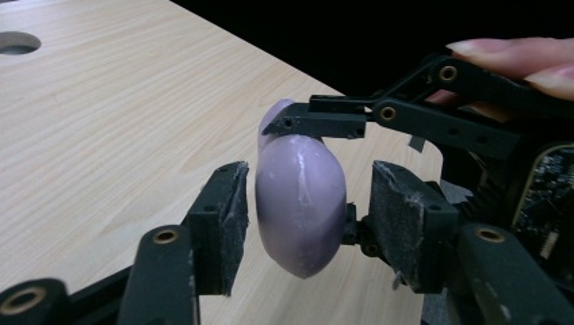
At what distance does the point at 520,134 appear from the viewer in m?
0.095

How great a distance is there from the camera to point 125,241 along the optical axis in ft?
0.737

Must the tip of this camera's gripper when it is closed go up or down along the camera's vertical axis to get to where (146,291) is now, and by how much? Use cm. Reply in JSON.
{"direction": "down", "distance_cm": 1.6}

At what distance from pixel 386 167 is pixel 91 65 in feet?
1.237

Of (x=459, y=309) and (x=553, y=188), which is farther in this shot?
(x=553, y=188)

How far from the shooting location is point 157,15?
0.459m

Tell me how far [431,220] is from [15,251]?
26.1cm

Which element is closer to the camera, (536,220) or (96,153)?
(536,220)

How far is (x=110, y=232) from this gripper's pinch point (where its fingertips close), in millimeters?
192

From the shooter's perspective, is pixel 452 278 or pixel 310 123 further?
pixel 310 123

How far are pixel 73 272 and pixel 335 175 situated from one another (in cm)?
20.4

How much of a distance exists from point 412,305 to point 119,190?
0.274m

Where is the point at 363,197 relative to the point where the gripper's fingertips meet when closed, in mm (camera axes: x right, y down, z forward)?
(76, 33, 215)

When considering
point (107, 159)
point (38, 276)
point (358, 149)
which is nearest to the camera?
point (38, 276)

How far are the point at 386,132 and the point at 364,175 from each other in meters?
0.105

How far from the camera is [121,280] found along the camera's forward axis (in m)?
0.064

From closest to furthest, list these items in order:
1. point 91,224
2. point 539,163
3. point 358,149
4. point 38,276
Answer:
1. point 539,163
2. point 38,276
3. point 91,224
4. point 358,149

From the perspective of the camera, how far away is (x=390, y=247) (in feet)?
0.296

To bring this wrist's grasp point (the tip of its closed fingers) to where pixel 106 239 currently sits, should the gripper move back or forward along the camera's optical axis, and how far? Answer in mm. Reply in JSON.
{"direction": "forward", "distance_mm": 109}

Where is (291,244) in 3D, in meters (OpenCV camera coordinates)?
(0.002, 0.028, 0.100)

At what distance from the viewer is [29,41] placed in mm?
343

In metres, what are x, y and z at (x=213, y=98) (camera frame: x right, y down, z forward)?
(-0.090, -0.079, 0.365)

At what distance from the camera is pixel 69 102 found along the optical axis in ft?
0.981

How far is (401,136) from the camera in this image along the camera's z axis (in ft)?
1.393

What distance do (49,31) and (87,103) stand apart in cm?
14.7

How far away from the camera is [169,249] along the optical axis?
62 mm

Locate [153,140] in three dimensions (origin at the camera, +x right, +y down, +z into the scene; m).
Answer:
(-0.134, -0.022, 0.297)
